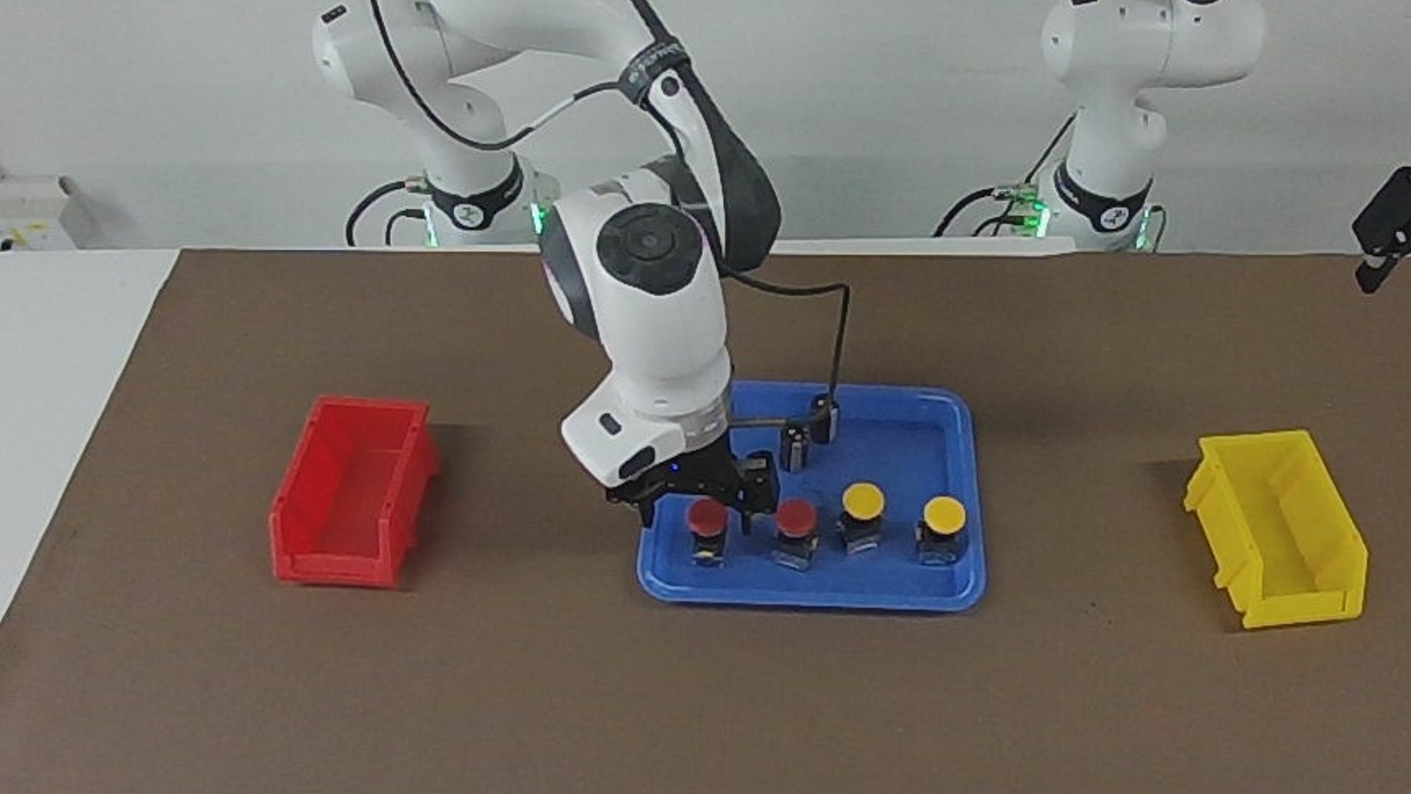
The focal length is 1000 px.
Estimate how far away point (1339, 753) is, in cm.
88.8
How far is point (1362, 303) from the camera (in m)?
1.218
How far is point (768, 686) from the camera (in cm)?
91.9
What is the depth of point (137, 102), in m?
1.742
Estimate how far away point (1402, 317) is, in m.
1.207
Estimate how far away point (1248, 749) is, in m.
0.887
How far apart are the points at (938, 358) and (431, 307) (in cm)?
59.5
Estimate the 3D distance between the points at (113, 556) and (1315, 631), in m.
1.164
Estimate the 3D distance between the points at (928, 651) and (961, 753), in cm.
9.9
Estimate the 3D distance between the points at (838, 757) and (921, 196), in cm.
136.5
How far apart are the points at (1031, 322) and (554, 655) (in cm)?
66.1
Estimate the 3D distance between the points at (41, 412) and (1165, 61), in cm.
129.1
